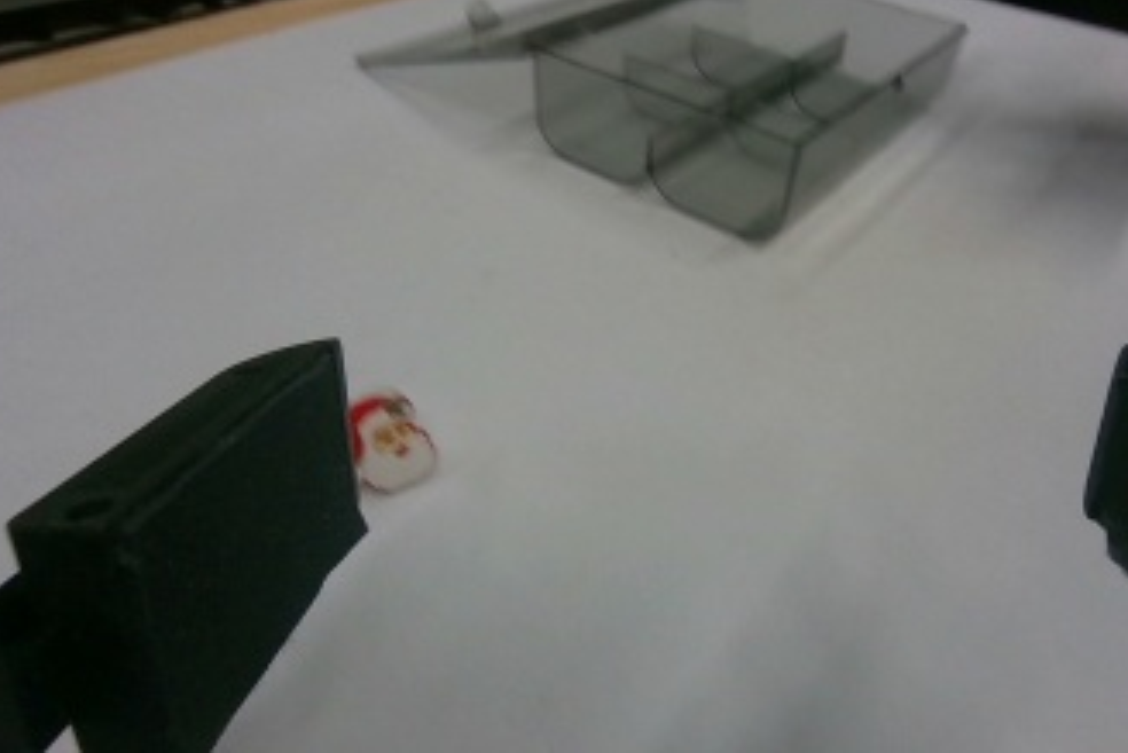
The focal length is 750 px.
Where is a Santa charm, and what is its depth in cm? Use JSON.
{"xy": [393, 452], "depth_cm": 18.7}
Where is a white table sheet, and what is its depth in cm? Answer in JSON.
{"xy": [744, 544], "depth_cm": 18.8}
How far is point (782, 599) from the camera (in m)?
0.18
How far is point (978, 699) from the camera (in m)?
0.16
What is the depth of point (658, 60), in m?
0.38
